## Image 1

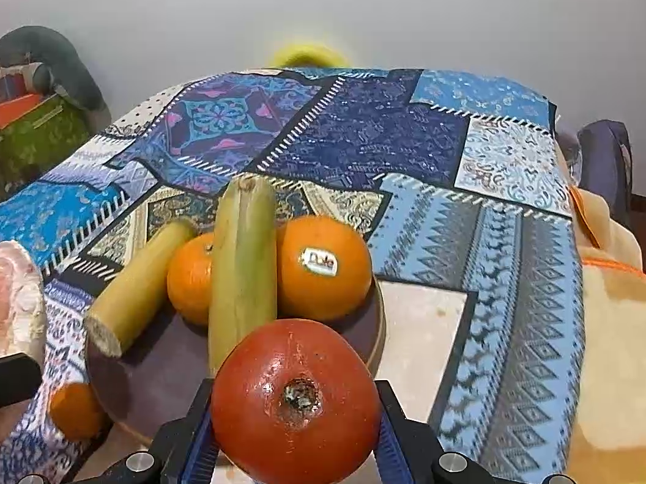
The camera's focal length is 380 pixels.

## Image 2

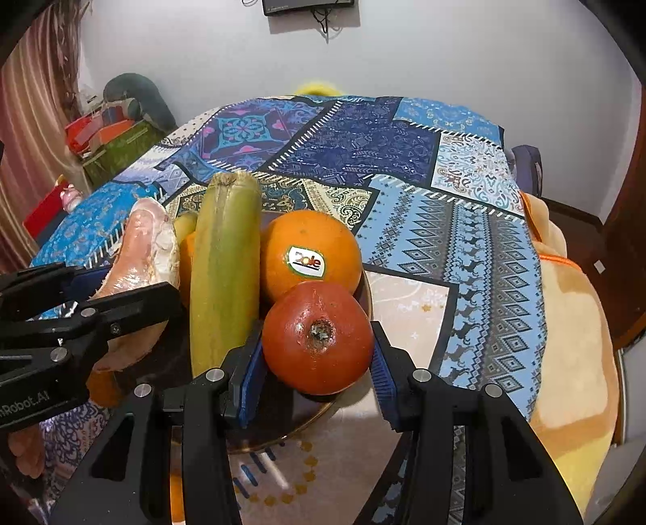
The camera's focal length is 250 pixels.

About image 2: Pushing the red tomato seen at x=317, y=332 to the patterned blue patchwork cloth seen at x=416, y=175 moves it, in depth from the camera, farther
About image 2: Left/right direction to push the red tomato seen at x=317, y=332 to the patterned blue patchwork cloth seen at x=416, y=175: right.
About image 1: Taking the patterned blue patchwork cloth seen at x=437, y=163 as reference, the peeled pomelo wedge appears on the left side in the photo.
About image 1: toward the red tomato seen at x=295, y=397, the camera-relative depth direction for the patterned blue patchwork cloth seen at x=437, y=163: closer
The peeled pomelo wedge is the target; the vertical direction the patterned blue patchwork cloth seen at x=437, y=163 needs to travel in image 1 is down.
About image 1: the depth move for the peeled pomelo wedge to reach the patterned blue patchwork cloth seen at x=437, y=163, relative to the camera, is farther
